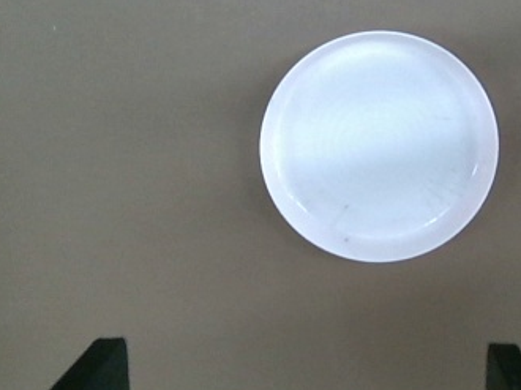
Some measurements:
planar gripper move to the plate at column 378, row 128 ... right by 1.3 inches / up by 1.1 inches
approach-axis distance from the fingertips to the plate ... 12.9 inches
